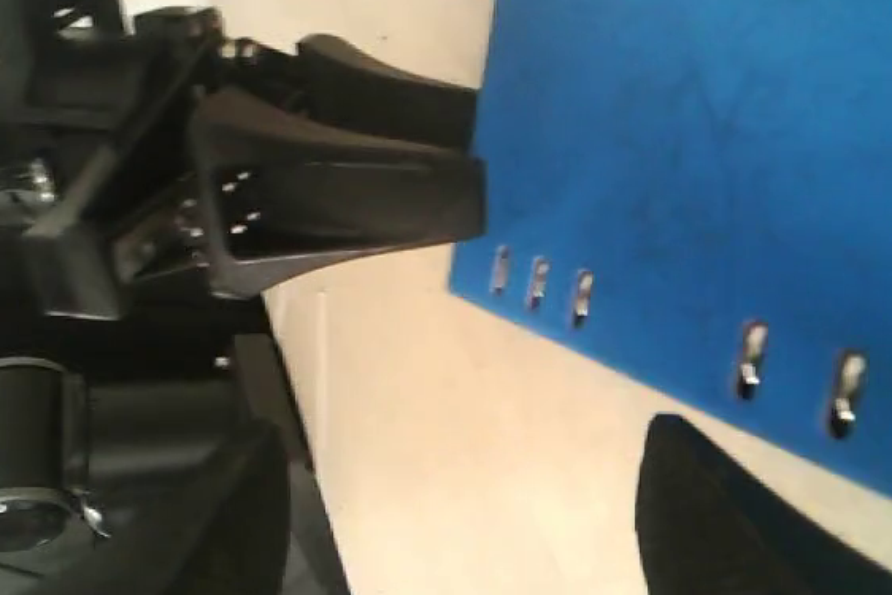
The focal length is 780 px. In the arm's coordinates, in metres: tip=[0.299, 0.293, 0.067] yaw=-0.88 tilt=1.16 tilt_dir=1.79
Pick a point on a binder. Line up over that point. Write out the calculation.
Binder: pixel (718, 124)
Going straight down, the gripper lands at: (815, 444)
Offset right in the image ≈ -0.002 m
Offset up in the image ≈ 0.062 m
Image right, in the arm's axes = (cos(yaw), sin(yaw)) = (cos(-0.88), sin(-0.88)) = (0.637, -0.771)
Image up, in the arm's axes = (-sin(yaw), cos(yaw)) = (0.771, 0.637)
Move = offset right × image right + offset up × image up = -0.002 × (0.637, -0.771) + 0.062 × (0.771, 0.637) = (0.047, 0.041) m
New position = tip + move = (0.299, 0.293) + (0.047, 0.041) = (0.346, 0.334) m
Distance to move = √(0.047² + 0.041²) = 0.062 m
Already lined up (within 0.02 m)? 0.062 ≥ 0.02, so no
